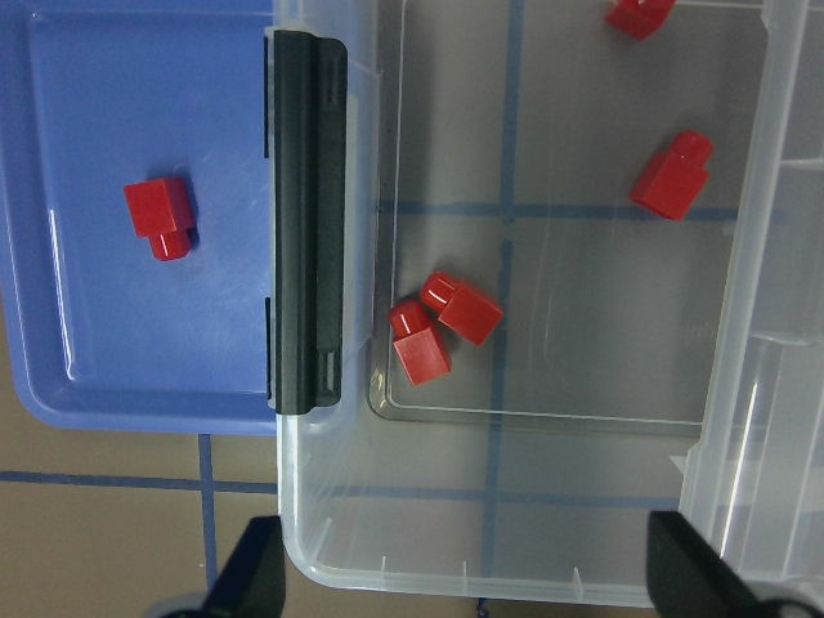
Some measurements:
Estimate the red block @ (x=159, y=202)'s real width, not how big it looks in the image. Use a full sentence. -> To fit around the red block @ (x=159, y=202), the fingers should spread 4.0 cm.
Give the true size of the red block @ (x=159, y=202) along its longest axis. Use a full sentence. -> Along its longest axis, the red block @ (x=159, y=202) measures 5.7 cm.
